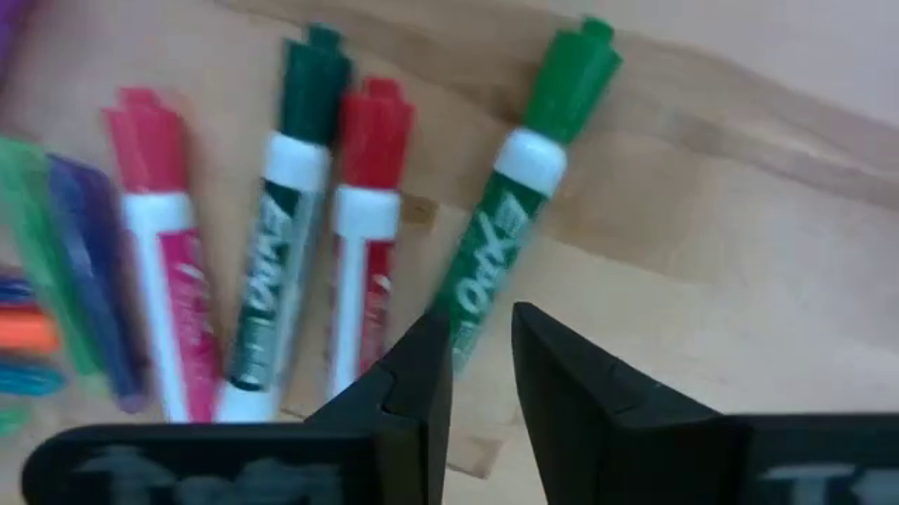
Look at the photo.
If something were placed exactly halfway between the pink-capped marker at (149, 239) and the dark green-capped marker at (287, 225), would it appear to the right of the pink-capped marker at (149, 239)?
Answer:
yes
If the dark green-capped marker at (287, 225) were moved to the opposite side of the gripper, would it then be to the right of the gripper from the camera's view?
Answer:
yes
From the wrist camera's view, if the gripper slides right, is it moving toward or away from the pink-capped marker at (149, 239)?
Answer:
away from
